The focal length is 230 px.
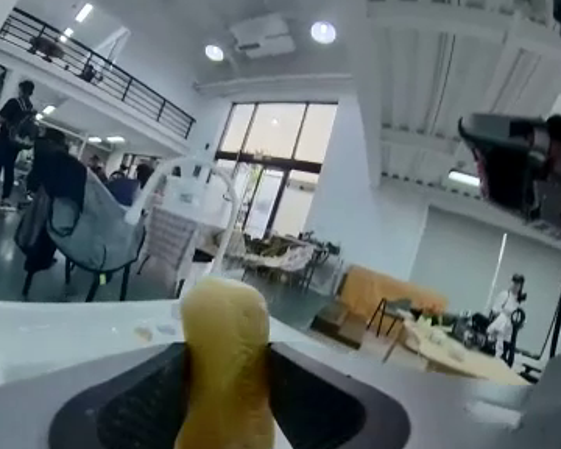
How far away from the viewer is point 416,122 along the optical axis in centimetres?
283.6

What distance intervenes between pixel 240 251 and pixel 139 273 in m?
0.999

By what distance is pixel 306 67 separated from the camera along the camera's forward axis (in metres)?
5.516

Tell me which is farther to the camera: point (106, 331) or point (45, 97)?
point (45, 97)

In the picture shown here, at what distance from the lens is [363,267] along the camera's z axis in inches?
193.46

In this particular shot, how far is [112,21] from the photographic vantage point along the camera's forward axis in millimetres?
4052

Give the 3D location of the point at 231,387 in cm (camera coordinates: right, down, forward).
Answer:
(-1.7, 6.7, 8.3)

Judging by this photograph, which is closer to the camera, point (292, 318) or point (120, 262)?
point (120, 262)

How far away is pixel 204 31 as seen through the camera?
17.101 ft

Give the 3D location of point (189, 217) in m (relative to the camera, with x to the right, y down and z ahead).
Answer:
(-0.692, -0.057, 1.700)

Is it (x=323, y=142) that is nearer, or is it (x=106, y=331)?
(x=106, y=331)

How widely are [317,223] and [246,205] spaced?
2158 mm

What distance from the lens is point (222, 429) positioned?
0.262 feet

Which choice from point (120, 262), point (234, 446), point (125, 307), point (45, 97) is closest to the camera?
point (234, 446)

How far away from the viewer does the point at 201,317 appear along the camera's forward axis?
9.0 cm

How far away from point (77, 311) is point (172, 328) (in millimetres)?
201

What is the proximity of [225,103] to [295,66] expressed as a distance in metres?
2.705

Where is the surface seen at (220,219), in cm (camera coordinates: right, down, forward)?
(-50.6, -4.8, 195.1)

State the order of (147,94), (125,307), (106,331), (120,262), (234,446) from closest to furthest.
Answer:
(234,446), (106,331), (125,307), (120,262), (147,94)

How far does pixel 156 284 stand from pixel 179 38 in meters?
7.229

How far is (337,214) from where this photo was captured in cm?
528.3

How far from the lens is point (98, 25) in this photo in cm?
393.7

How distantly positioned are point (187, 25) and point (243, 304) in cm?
767.1
